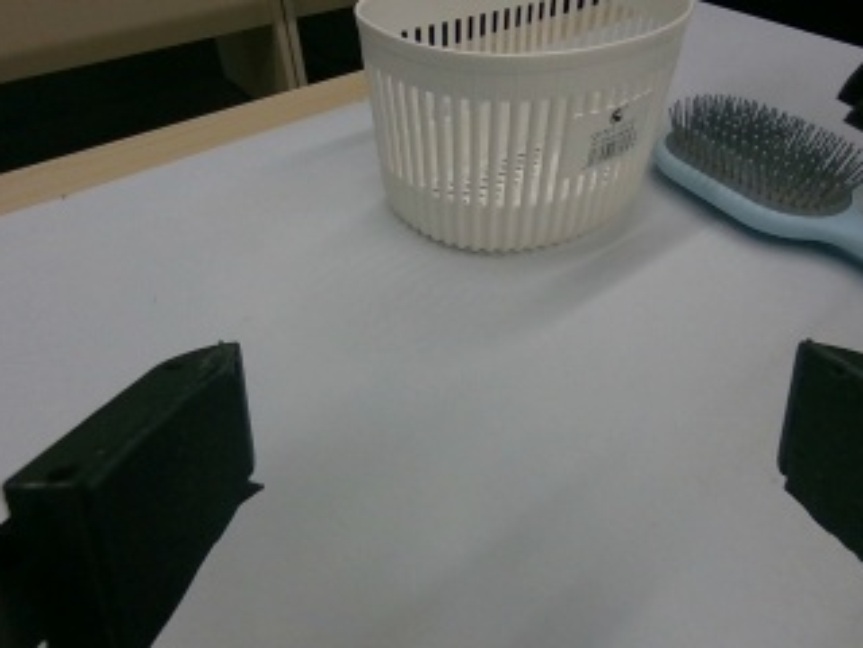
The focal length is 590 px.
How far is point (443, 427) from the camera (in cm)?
22.9
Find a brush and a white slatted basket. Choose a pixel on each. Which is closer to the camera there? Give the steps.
Brush: at (748, 155), depth ≈ 33.4 cm
White slatted basket: at (519, 87), depth ≈ 25.2 cm
Depths: 25.2 < 33.4
Closer to the camera: white slatted basket
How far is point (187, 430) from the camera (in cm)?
7.0
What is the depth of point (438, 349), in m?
0.259
